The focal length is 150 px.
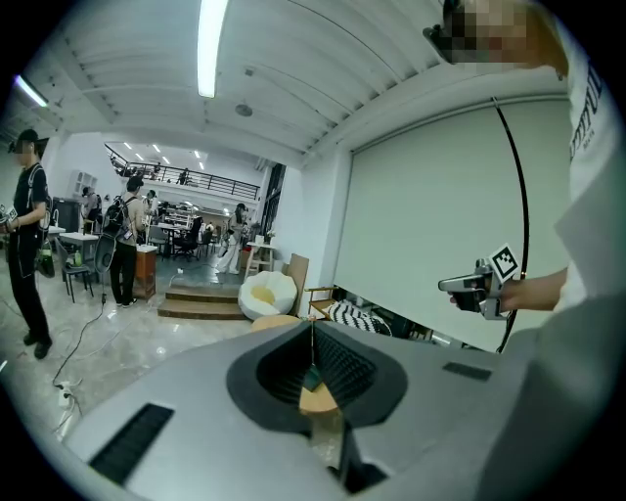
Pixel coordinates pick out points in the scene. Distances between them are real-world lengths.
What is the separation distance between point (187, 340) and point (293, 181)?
3.35 m

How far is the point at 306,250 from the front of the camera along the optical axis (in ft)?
7.35

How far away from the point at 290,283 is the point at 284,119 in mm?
2495

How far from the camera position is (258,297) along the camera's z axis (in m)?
2.05

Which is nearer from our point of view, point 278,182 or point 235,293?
point 235,293

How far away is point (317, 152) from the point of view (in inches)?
84.80

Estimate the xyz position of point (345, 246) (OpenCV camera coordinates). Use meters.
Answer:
(0.402, -0.043, 1.828)

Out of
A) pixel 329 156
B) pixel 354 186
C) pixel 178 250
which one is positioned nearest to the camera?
pixel 354 186

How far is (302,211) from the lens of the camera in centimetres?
253.0

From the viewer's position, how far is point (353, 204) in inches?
70.08

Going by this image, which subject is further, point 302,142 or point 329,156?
point 302,142

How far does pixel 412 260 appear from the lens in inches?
43.53

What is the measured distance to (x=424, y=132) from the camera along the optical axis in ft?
3.28

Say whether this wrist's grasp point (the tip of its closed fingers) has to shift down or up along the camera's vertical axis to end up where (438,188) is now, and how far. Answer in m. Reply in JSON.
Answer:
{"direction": "up", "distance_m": 0.550}

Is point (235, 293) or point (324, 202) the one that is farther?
point (235, 293)

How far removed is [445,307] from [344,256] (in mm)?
1192

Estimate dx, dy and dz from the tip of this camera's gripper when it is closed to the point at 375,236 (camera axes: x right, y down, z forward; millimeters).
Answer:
(628, -190, 1353)

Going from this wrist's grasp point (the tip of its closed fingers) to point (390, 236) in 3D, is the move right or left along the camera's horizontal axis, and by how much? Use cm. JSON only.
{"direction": "right", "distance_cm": 72.3}

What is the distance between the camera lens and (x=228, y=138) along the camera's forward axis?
1927 mm

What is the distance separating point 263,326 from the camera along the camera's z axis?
1.17m

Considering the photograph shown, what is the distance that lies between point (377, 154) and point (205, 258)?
184.20 inches

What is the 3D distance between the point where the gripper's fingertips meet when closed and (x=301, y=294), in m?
2.15

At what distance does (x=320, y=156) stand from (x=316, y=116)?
26.27 inches

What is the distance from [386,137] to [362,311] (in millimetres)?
1901

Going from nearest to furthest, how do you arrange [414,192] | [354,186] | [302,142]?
1. [414,192]
2. [354,186]
3. [302,142]

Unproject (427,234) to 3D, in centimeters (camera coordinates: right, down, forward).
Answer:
(91.5, -12.2, 101.1)

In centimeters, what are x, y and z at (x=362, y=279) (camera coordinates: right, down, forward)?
(52.6, 32.4, 153.7)
